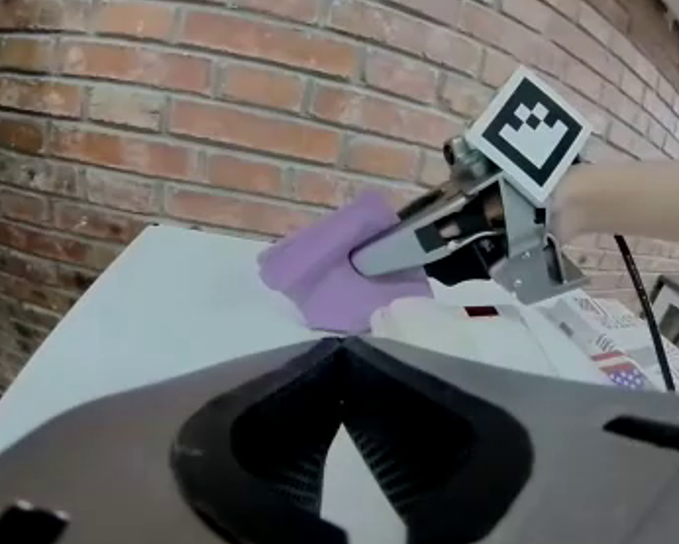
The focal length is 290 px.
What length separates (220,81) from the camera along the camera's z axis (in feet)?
1.00

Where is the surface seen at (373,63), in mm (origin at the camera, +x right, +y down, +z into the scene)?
(47, -269, 323)

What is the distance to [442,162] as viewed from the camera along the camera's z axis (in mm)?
417

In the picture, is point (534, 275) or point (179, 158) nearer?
point (534, 275)

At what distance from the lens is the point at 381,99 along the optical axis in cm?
35.1

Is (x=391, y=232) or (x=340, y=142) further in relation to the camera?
(x=340, y=142)

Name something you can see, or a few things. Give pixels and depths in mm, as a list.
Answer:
- cloth [328, 270]: 243 mm

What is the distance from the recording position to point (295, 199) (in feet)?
1.34

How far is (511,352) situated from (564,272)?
80mm

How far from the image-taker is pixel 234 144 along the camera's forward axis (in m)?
0.35

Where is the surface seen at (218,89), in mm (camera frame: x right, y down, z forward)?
(-155, -223, 308)

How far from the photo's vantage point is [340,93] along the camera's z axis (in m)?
0.34

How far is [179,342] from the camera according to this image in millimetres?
246

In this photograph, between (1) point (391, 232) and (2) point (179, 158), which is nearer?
(1) point (391, 232)

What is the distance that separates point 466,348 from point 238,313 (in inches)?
8.38

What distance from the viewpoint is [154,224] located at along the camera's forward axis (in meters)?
0.39

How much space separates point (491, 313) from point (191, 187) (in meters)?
0.39

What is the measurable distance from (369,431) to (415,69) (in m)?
0.41
